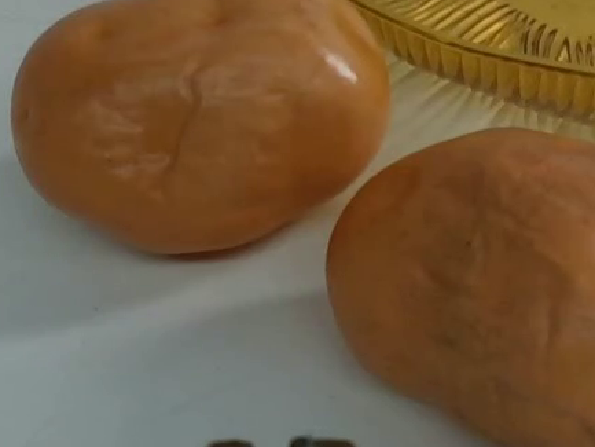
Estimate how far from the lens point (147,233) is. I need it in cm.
It's 28.9 cm away.
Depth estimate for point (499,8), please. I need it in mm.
Estimated at 387 mm.
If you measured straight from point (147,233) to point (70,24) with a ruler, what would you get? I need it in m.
Roughly 0.051 m in a straight line.
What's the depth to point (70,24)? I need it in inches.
Maybe 11.1 in.
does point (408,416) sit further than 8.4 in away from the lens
Yes
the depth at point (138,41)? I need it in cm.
27.3 cm, roughly.
